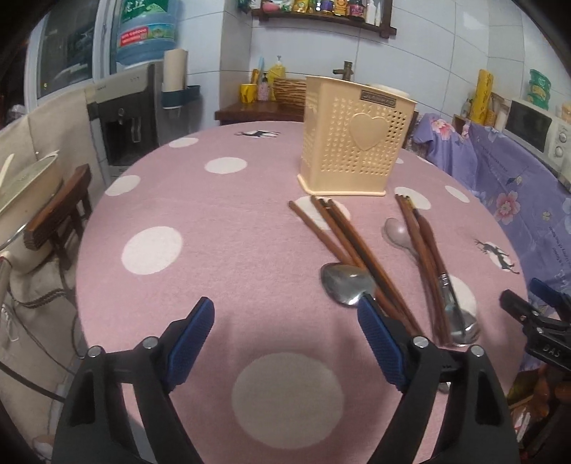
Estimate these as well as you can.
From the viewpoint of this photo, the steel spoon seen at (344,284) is one hundred seventy-three millimetres away.
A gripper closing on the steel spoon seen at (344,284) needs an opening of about forty-seven millimetres.
